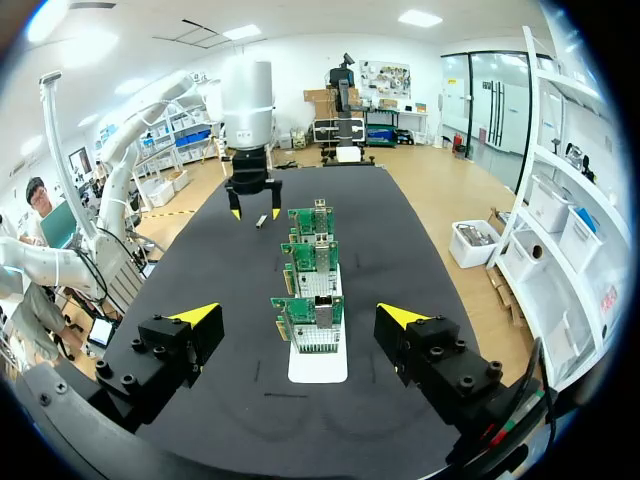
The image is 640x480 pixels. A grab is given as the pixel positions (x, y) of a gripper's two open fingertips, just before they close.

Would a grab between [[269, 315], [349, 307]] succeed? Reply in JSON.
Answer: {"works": true}

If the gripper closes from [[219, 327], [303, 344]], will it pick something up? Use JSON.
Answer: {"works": false, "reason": "misses"}

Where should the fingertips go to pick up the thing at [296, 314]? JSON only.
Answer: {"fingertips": [[266, 321], [352, 304]]}

